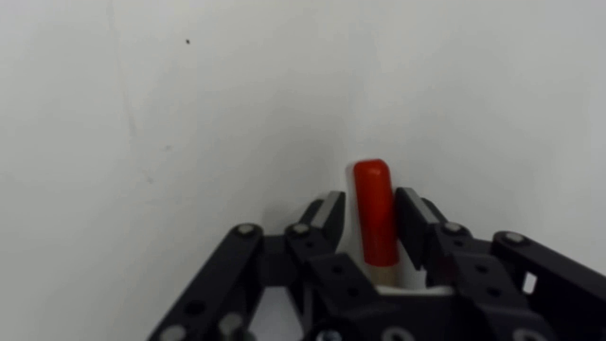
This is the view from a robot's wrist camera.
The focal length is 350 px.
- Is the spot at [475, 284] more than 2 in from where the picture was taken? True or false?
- True
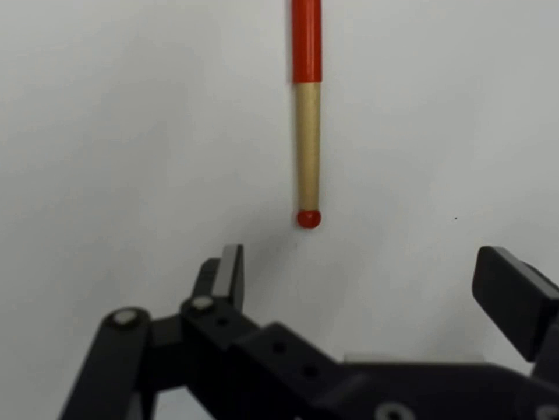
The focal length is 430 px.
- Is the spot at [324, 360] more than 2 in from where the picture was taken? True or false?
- True
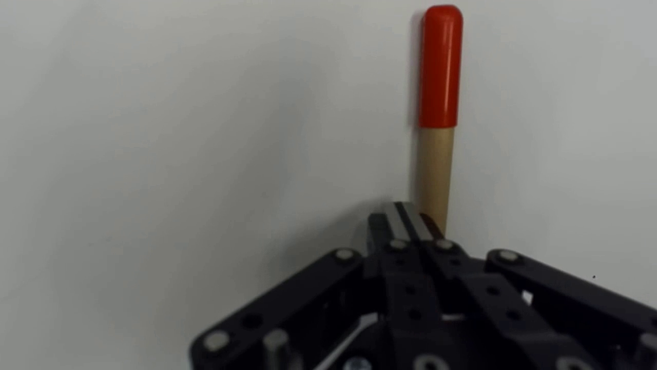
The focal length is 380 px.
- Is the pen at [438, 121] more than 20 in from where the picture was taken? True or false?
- False
